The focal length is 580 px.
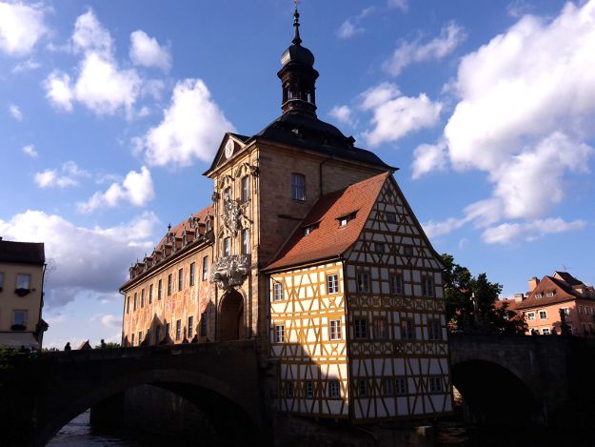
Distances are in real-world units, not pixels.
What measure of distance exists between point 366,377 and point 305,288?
462 cm

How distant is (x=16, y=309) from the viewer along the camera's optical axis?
33625 millimetres

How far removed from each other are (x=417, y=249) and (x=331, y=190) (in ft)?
22.2

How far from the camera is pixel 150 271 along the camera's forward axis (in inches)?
1805

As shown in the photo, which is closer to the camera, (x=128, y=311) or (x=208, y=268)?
(x=208, y=268)

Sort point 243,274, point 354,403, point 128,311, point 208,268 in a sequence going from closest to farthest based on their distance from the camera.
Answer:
point 354,403, point 243,274, point 208,268, point 128,311

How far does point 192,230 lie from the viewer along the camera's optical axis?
39000 millimetres

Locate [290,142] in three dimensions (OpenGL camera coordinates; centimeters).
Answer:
(-34, 414, -2992)

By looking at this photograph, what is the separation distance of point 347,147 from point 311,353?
1339 cm

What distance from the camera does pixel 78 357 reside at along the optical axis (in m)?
21.6

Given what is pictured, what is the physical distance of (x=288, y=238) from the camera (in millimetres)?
28719

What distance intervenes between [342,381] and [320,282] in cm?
413

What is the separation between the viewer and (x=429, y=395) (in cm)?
2427

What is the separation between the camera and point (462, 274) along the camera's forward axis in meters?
43.7

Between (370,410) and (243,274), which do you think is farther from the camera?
(243,274)

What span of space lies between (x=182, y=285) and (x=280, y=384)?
48.6ft

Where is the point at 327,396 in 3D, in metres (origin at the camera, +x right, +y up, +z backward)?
(1.16, -6.79, -23.03)

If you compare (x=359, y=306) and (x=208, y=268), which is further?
(x=208, y=268)

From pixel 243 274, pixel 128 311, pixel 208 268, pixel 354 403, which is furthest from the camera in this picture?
pixel 128 311

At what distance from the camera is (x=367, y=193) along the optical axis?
2623cm

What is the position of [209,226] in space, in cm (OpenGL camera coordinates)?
(-516, -17, -3444)

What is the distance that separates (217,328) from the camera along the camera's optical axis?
3028 centimetres

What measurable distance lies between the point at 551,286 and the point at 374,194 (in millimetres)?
44645
